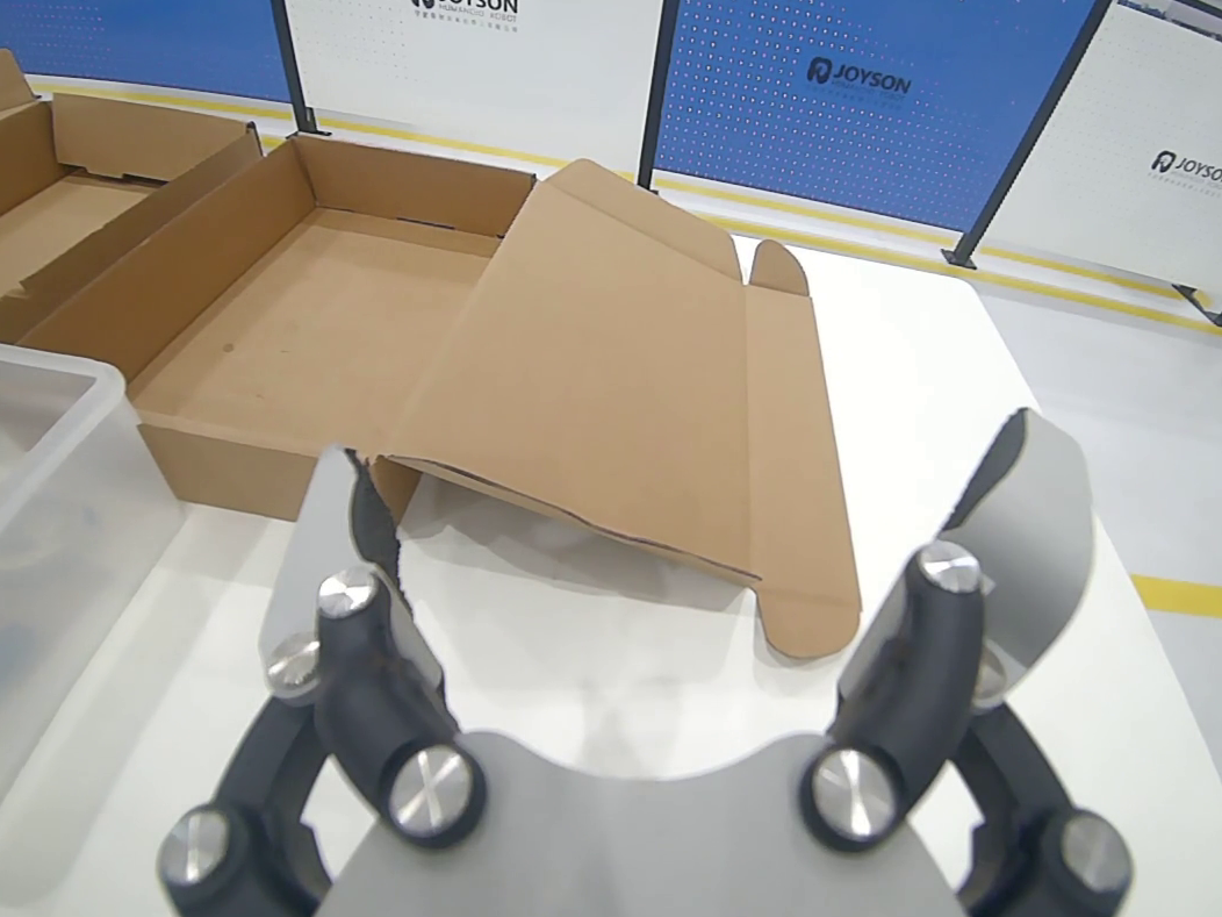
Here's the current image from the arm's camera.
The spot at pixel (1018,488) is 22.4 centimeters above the table.
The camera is 28.4 centimeters above the table.
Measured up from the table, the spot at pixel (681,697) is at 0.0 centimeters.
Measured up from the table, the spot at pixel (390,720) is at 20.4 centimeters.
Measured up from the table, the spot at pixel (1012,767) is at 20.7 centimeters.
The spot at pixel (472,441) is 6.4 centimeters above the table.
